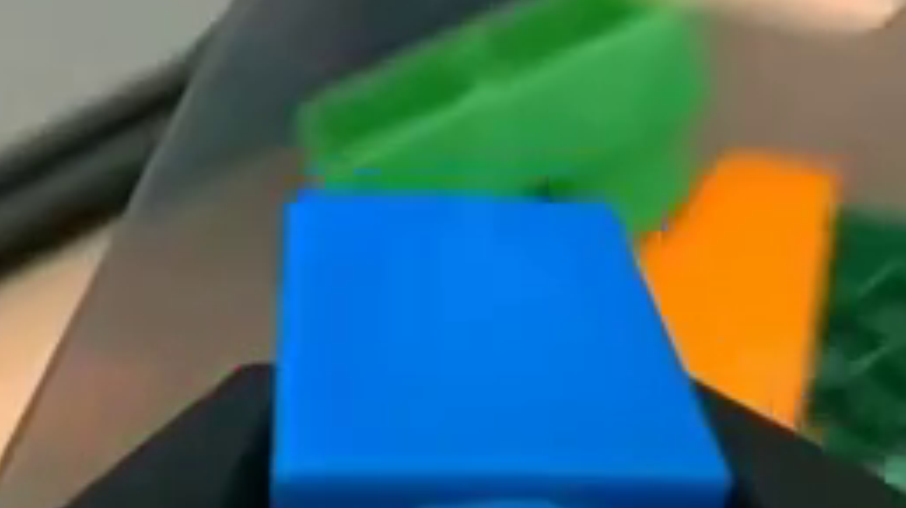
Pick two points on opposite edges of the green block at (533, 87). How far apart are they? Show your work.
Actual span ≈ 5.3 cm
Opposite edges: (372, 66), (702, 109)
Span in pixels = √((702 - 372)² + (109 - 66)²) = 333 px
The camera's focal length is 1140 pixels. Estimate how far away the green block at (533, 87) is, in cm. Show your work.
Distance from the camera = focal length · actual span / span in pixels = 1140 · 5.3 / 333 = 18.1 cm
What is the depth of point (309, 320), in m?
0.094
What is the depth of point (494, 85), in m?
0.176
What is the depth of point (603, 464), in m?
0.079
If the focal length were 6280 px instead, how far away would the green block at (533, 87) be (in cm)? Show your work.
Distance from the camera = focal length · actual span / span in pixels = 6280 · 5.3 / 333 = 100.0 cm
